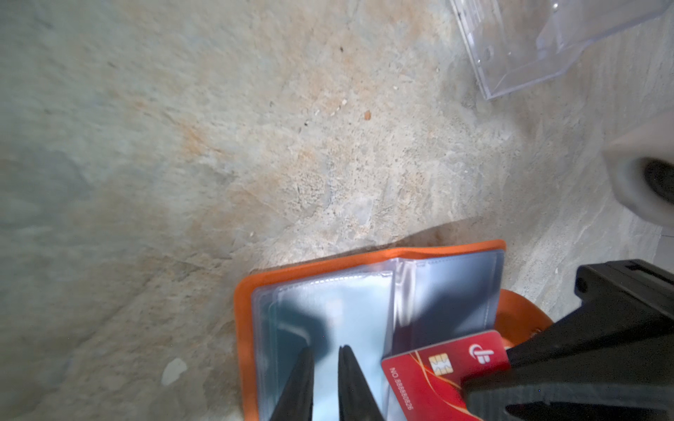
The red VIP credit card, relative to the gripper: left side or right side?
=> For alignment with the red VIP credit card, the direction of travel is right.
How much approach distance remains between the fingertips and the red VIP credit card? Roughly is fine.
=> Projected onto the approach axis, the distance from the fingertips to the red VIP credit card comes to 1 centimetre.
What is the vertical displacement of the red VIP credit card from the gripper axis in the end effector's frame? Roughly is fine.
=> The vertical component of the red VIP credit card's offset from the gripper axis, in the wrist image, is 2 centimetres down.
